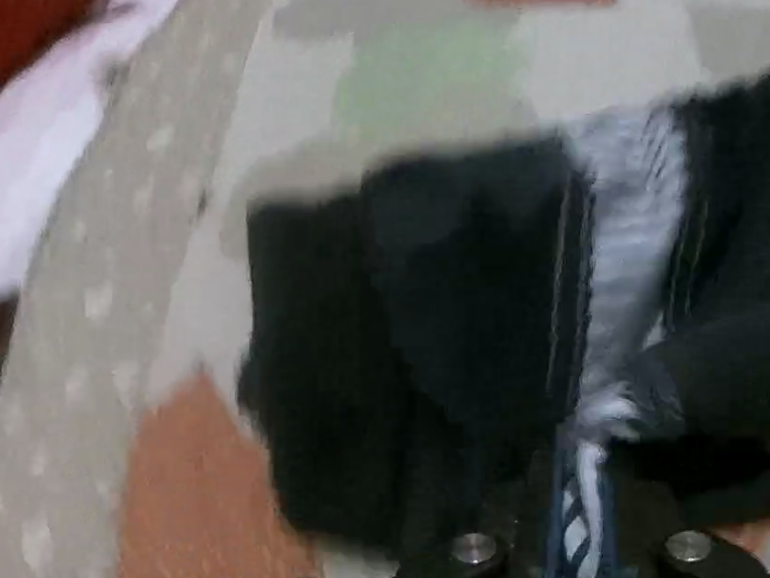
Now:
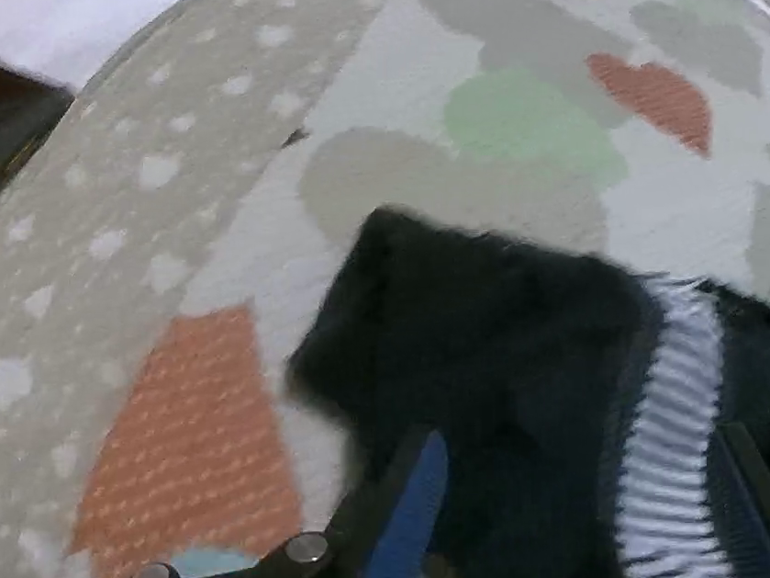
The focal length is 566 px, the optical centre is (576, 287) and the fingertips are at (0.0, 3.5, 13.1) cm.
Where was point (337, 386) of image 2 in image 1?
[286, 393]
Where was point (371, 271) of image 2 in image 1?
[281, 274]
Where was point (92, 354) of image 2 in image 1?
[88, 483]
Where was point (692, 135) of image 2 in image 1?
out of view
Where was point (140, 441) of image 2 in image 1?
[146, 536]
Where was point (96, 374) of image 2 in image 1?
[97, 498]
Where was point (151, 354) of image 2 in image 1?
[133, 454]
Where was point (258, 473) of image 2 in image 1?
[254, 512]
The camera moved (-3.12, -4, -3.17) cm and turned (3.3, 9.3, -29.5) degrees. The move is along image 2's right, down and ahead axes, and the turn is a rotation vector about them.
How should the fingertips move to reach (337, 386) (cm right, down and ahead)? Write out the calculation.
In image 1: (286, 393)
Lens distortion: large, but it has little effect on this depth
Corrected for the turn = (286, 393) rotated by (-3.3, -9.3, 29.5) degrees = (134, 239)
Shift in x = 134 - 337 = -203 px
Pixels from centre = 134 - 576 = -442 px
Depth = (focal length * move right - pixels from centre * move ahead) / shift = (566 * (-3.12) - (-442) * (-3.17)) / (-203) = (-1765.92 - 1401.14) / (-203) = -3167.06 / (-203) = 15.6 cm
Right of the camera ≈ -7.1 cm
Down from the camera ≈ 3.0 cm
Offset = (right, down, depth) - fingertips = (-7.1, 3.0, 15.6) - (0.0, 3.5, 13.1) = (-7.1, -0.5, 2.5) cm
Would the fingertips close on that exact spot? no
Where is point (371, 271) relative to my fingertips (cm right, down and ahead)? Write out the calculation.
In image 1: (281, 274)
Lens distortion: too large to triangulate
Depth ≈ 16.3 cm
Right of the camera ≈ -6.2 cm
Down from the camera ≈ -0.5 cm
Offset = (right, down, depth) - fingertips = (-6.2, -0.5, 16.3) - (0.0, 3.5, 13.1) = (-6.2, -4.0, 3.2) cm
Would the fingertips close on that exact spot? no
